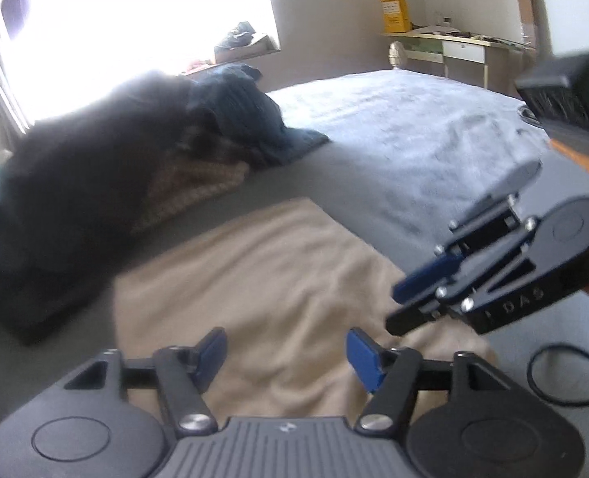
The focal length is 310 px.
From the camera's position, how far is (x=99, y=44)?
1.41 metres

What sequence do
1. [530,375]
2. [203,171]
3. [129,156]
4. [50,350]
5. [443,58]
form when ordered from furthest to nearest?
1. [443,58]
2. [203,171]
3. [129,156]
4. [50,350]
5. [530,375]

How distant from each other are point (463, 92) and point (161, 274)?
911 mm

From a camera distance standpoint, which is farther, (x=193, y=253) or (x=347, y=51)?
(x=347, y=51)

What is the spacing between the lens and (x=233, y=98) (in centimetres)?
40.7

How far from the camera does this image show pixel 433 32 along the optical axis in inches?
54.42

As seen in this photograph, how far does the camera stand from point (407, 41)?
159.8cm

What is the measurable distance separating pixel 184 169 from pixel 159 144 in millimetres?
60

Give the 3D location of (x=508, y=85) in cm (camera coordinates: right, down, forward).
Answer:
(130.5, -95.9, 134.1)

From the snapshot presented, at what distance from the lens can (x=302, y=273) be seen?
23.1 cm

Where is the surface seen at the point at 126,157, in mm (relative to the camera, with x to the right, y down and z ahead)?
(-224, -112, 354)

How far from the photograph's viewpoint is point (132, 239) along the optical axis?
1.232ft

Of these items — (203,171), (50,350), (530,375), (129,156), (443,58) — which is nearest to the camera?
(530,375)

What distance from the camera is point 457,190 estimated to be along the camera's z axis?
331 millimetres

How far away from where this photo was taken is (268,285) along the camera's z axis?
222mm

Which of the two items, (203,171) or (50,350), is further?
(203,171)

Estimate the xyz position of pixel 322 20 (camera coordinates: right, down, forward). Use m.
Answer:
(0.182, -1.386, 1.554)

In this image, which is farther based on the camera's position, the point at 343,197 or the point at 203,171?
the point at 203,171

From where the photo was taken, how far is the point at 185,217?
1.281 ft

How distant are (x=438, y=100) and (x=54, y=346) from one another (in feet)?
2.93

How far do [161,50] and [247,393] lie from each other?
2215 millimetres

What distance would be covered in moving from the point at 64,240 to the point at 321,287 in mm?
324

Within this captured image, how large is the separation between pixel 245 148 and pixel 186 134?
0.10 metres
